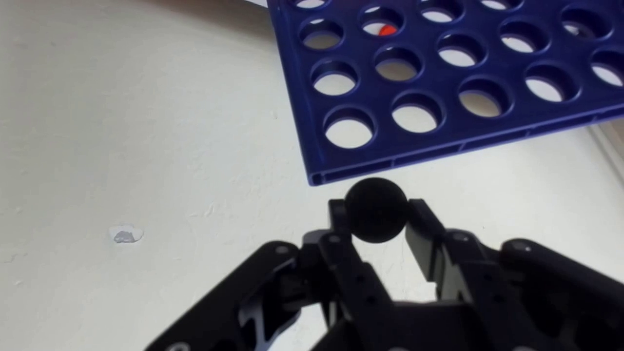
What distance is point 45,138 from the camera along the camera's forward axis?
0.871 ft

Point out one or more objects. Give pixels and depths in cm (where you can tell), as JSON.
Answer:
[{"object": "black ring", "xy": [375, 209]}, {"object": "rack", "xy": [310, 151], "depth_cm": 17.1}]

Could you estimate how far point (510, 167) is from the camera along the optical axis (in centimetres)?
67.9

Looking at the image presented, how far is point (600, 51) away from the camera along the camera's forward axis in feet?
0.620

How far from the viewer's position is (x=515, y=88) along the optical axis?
0.183 metres

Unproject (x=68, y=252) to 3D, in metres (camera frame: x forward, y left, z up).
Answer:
(0.249, 0.171, -0.052)

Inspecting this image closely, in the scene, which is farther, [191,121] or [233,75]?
[233,75]

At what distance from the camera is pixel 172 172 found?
31.1cm

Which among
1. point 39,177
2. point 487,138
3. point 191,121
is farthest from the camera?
point 191,121

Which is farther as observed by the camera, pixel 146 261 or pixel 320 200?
pixel 320 200

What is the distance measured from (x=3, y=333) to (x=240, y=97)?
0.266 m

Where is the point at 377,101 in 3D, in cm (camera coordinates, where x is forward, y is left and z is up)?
(18.4, -3.2, 3.9)

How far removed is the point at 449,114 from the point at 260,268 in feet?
0.409

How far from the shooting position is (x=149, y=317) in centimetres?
26.3

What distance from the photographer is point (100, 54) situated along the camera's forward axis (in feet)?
1.017

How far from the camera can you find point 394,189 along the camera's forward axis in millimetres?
167

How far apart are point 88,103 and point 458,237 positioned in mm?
297

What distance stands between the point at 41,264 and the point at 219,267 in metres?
0.122
